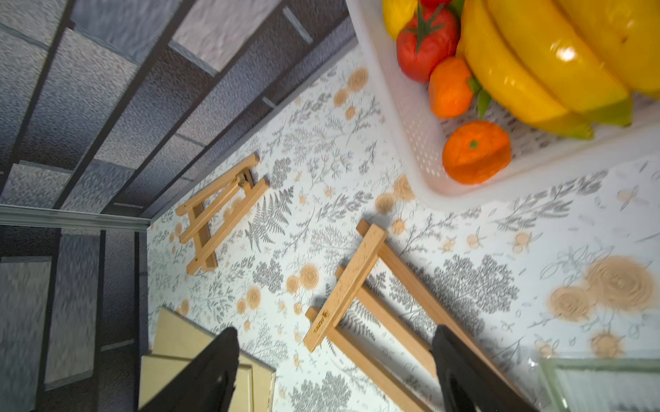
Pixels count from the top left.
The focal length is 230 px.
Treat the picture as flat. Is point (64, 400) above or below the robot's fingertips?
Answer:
Below
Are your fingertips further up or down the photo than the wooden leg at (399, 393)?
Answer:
Up
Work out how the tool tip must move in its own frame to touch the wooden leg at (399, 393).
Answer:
Right by 7.7 cm, then down by 21.6 cm, then forward by 8.9 cm
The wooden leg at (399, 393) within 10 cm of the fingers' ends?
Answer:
No
